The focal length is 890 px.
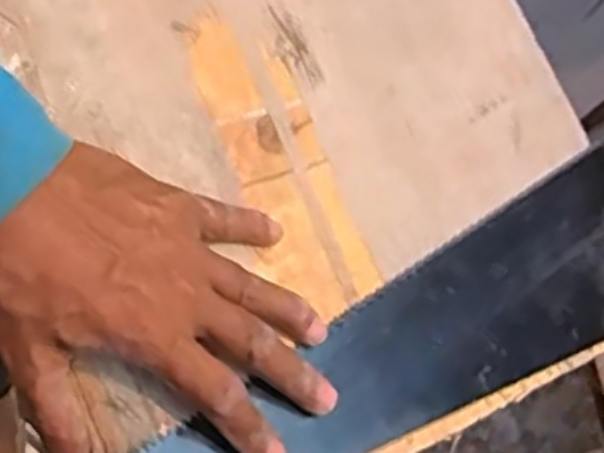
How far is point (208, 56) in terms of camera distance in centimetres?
45.4

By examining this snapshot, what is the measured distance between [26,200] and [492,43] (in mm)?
335

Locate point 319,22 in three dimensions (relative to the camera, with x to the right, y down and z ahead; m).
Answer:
(0.008, -0.110, 0.501)

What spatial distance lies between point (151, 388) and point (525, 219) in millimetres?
261

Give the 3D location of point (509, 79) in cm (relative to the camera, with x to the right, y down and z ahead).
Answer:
(12.1, -8.6, 56.6)

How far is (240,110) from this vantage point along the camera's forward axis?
45.1cm

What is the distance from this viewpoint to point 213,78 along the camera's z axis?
45.0 cm

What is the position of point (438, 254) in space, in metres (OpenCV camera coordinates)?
(0.070, 0.015, 0.483)

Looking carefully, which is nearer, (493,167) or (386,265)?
(386,265)

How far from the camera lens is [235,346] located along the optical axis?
36.7 cm

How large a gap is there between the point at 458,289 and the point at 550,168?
0.11 meters

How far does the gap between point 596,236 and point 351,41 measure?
18.6 cm

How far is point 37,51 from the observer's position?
0.40 m

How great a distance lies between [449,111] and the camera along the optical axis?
1.735 feet

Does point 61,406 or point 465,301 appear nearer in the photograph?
point 61,406

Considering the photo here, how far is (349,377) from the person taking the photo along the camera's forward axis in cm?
41.9

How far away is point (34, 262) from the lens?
1.076 feet

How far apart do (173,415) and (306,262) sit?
0.11 metres

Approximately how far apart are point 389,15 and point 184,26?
133 millimetres

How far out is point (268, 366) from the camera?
376 millimetres

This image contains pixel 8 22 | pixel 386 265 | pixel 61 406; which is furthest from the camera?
pixel 386 265

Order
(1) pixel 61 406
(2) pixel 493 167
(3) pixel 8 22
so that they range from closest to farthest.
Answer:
(1) pixel 61 406 → (3) pixel 8 22 → (2) pixel 493 167

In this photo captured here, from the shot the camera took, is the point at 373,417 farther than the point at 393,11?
No
